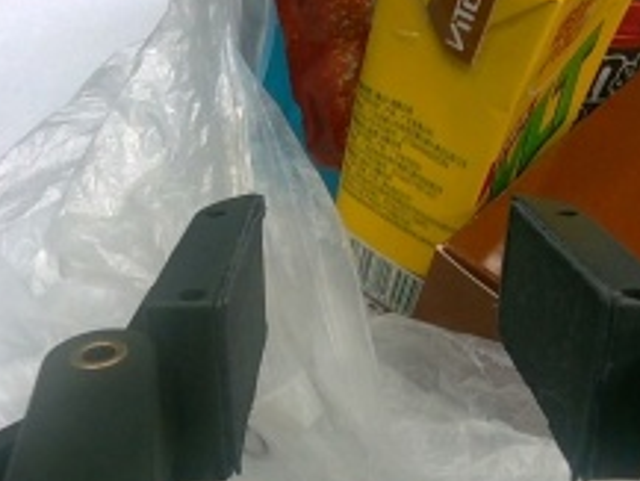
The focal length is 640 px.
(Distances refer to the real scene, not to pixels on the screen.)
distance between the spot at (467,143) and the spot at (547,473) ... 8 centimetres.
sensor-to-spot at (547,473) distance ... 15 centimetres.
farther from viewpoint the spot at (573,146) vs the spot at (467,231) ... The spot at (573,146).
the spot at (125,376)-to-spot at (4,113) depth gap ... 18 centimetres.
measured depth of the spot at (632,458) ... 8 centimetres.
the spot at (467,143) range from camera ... 15 centimetres.
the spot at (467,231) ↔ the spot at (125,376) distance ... 10 centimetres.
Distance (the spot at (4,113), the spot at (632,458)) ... 25 centimetres.
